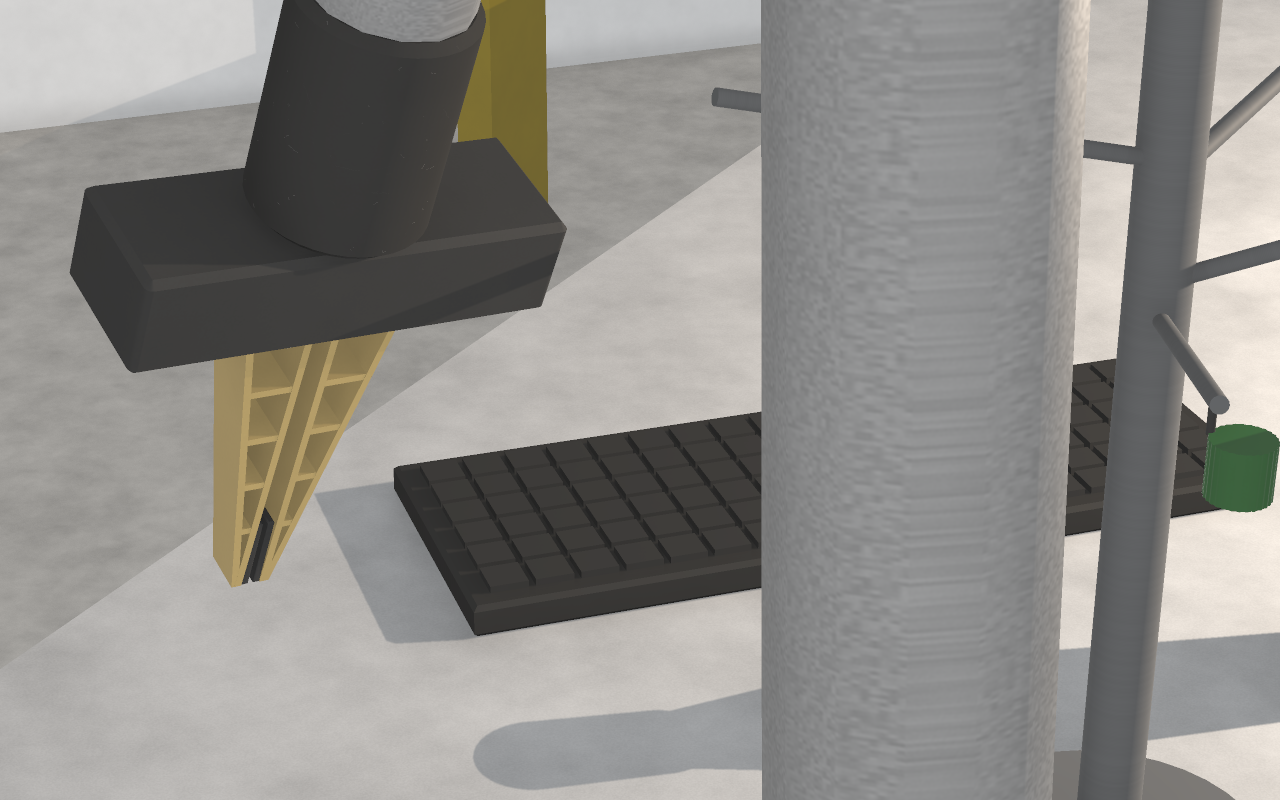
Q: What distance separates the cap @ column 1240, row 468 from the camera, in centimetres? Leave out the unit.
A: 73.6
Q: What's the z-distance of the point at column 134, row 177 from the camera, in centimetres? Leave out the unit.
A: 327.0
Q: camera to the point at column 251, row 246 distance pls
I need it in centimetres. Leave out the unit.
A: 77.5
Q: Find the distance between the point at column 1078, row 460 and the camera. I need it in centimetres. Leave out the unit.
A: 117.0
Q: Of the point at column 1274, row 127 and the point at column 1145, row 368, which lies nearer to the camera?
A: point at column 1145, row 368
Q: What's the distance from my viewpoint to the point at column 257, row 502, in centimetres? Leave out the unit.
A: 86.4
